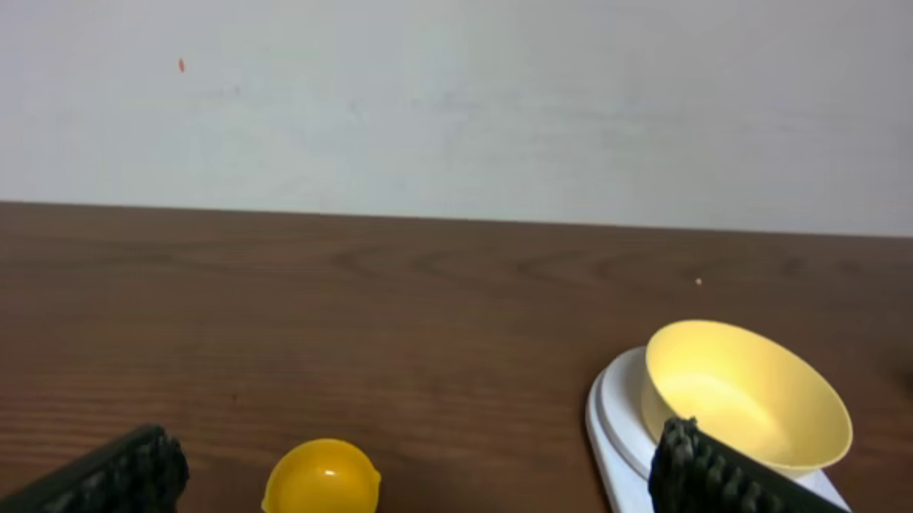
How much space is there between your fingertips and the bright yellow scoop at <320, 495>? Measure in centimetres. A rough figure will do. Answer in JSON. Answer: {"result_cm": 25}
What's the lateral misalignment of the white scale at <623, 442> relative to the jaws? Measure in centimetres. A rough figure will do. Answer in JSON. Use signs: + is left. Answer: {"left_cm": -13}
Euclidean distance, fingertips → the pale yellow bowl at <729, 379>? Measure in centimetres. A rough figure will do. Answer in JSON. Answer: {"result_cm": 35}
